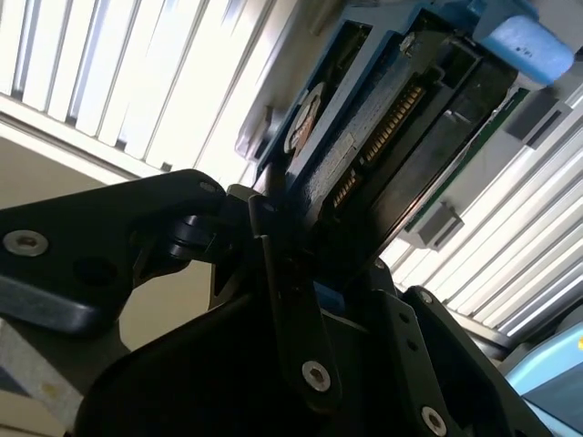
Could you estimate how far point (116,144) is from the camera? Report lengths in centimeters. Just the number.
30.0
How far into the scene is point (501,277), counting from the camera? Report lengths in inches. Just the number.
14.6
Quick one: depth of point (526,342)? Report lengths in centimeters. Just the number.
40.2
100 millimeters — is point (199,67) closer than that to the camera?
No
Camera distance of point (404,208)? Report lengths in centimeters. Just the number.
10.6
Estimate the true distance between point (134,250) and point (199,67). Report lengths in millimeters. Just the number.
217
